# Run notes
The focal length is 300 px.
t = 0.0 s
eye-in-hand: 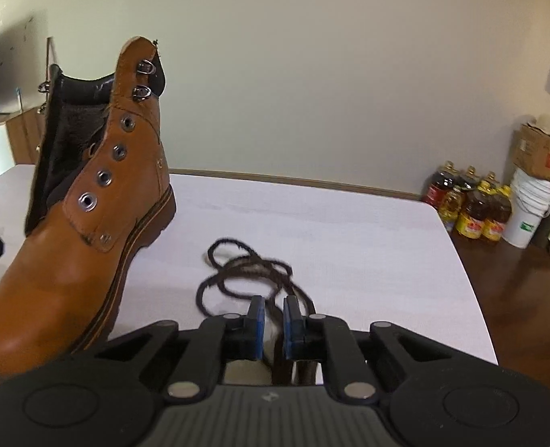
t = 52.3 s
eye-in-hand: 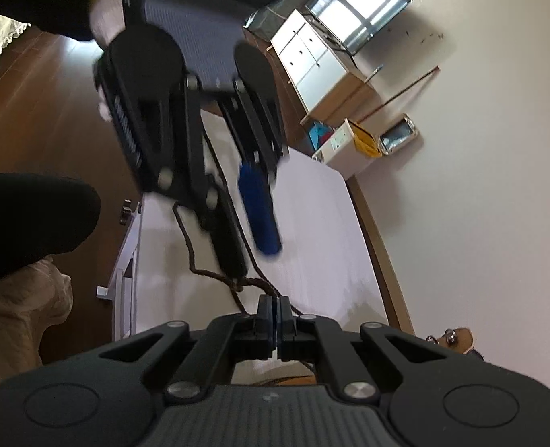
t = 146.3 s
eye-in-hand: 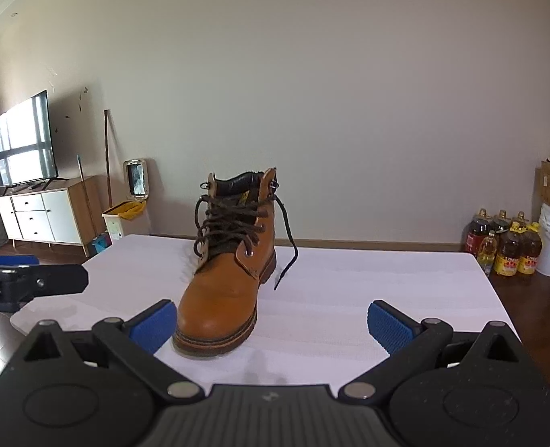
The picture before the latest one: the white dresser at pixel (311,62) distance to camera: 223.2 centimeters
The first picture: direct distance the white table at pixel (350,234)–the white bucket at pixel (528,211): 174.2 centimeters
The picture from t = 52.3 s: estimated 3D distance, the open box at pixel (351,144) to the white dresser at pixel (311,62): 93.6 centimeters
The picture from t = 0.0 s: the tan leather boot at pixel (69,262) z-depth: 14.8 centimeters
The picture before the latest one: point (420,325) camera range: 158.7 centimeters
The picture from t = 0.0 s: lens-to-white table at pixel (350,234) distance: 30.1 centimeters
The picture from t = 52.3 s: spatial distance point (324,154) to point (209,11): 192.7 centimeters
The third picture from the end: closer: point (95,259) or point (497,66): point (95,259)
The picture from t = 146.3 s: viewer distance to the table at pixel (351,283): 44.6 centimeters
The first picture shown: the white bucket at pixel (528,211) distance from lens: 130.2 centimeters
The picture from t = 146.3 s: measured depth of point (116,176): 205.0 centimeters
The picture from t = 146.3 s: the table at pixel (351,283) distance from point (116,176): 213.4 centimeters
